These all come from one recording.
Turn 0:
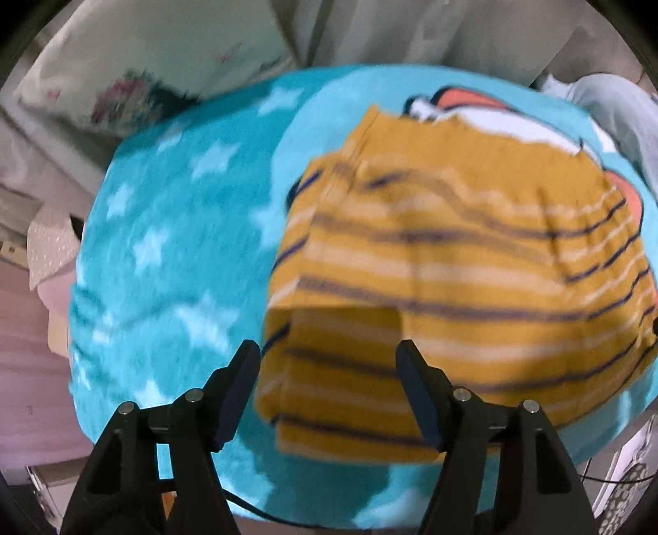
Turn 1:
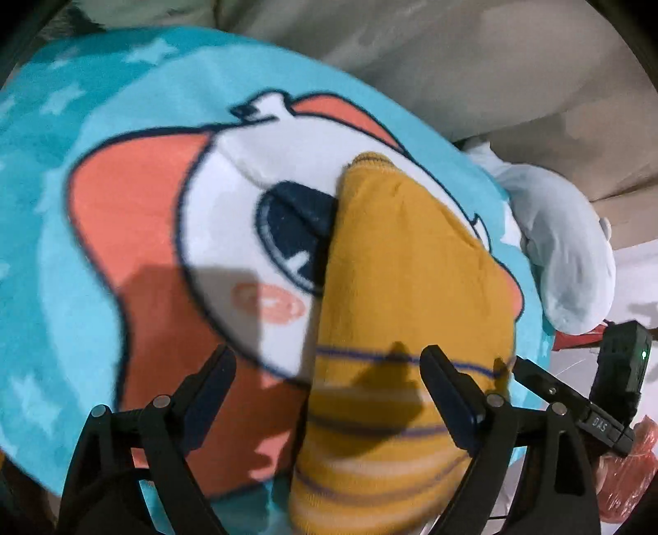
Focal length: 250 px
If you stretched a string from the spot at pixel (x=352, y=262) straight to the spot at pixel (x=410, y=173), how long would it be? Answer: ~15.3 centimeters
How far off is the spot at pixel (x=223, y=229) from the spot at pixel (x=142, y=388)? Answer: ~11.6 centimeters
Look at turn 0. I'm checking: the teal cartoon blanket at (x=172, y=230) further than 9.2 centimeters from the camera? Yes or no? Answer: yes
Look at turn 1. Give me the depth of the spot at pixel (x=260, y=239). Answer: ~16.0 centimeters
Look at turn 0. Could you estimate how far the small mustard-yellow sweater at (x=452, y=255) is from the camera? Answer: ~14.7 centimeters
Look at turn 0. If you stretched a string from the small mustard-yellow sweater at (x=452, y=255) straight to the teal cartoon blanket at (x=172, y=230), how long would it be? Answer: ~23.8 centimeters
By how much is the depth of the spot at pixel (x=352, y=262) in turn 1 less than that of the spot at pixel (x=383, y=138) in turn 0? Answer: 3.3 centimeters
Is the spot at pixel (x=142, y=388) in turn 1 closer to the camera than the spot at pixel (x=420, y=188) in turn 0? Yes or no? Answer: yes
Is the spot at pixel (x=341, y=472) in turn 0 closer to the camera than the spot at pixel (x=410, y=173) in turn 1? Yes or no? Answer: yes
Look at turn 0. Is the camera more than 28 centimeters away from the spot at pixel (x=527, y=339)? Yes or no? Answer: no
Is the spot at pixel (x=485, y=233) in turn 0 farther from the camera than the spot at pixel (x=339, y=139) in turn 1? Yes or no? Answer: no
